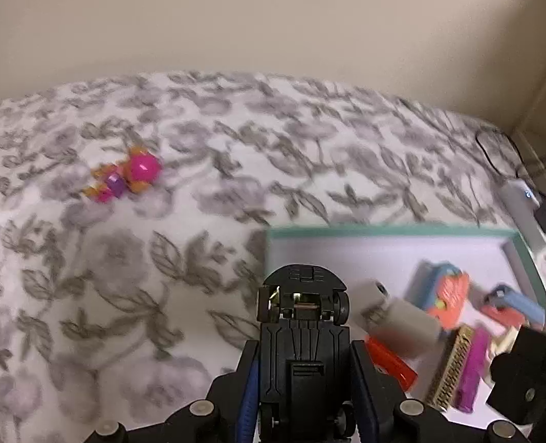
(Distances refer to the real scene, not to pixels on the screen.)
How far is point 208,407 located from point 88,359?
0.202m

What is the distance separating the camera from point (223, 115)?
1.360 ft

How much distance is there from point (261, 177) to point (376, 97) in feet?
0.955

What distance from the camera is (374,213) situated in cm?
32.3

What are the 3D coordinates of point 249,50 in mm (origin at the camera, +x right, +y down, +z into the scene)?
(-46, -296, 483)

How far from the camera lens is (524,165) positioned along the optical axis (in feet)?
1.502

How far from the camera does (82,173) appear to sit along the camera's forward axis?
0.333 meters

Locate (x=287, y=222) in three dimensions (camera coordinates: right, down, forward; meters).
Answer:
(0.014, 0.000, 0.305)

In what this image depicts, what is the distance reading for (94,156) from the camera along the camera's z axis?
354 millimetres

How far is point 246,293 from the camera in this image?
0.840 ft

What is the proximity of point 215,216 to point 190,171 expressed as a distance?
7.3cm

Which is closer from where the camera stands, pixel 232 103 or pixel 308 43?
pixel 232 103

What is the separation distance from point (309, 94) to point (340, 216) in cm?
25.1

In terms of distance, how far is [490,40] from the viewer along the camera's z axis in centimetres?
41.5

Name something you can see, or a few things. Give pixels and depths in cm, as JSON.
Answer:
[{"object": "grey-and-white floral cover", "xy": [48, 277], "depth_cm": 24.9}]

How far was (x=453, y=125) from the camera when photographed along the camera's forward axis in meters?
0.477

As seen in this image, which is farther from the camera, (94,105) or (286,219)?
(94,105)

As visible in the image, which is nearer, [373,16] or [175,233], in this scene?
[175,233]
